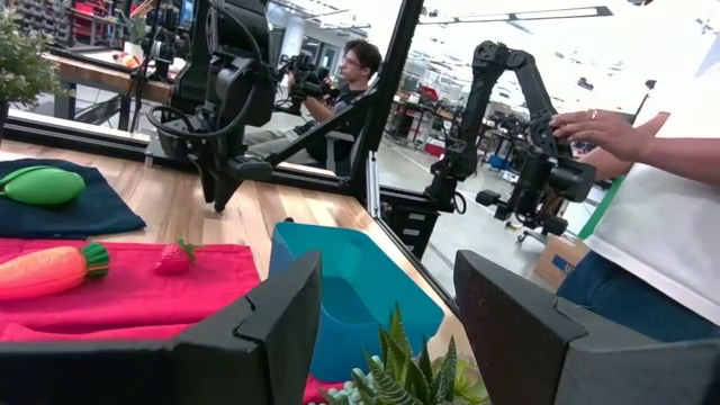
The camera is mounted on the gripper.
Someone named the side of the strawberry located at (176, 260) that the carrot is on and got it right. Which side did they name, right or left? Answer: left
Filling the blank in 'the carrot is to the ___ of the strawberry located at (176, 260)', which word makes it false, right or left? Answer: right
